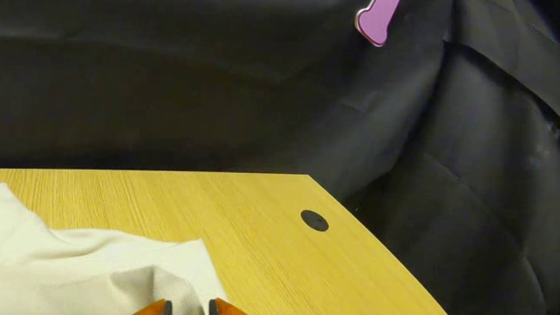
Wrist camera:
How far does the camera sit from the wooden bench @ column 322, row 281?
Answer: 0.282 m
I need the actual distance from the wooden bench @ column 322, row 281 to the point at column 18, row 283, not the on-screen one.
Answer: 0.298 m
Estimate the distance from the camera to the point at column 108, row 52.
Answer: 0.230 m
between the point at column 427, row 198 and the point at column 286, row 180 which is further from camera
Answer: the point at column 427, row 198
